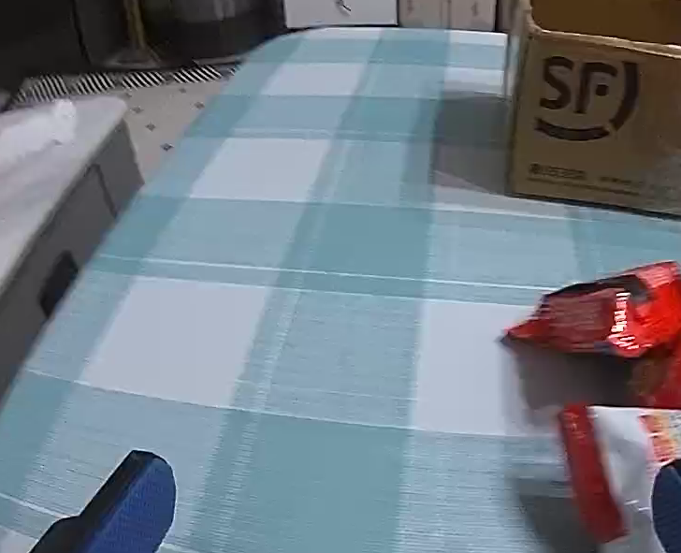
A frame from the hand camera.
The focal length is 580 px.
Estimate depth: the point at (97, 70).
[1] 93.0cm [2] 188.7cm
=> 2
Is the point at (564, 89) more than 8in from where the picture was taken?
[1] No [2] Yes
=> 2
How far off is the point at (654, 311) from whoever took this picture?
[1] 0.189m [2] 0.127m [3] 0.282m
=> 1
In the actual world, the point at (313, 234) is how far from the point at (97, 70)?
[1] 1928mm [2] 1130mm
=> 1
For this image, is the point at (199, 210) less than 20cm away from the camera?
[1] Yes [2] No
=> 2
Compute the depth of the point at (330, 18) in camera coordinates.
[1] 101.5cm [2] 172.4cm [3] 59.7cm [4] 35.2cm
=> 2
